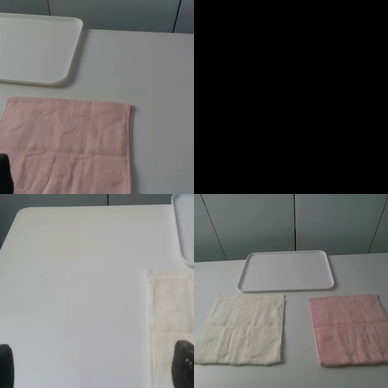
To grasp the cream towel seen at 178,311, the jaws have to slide right.
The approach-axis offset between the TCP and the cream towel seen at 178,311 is 0.24 m.
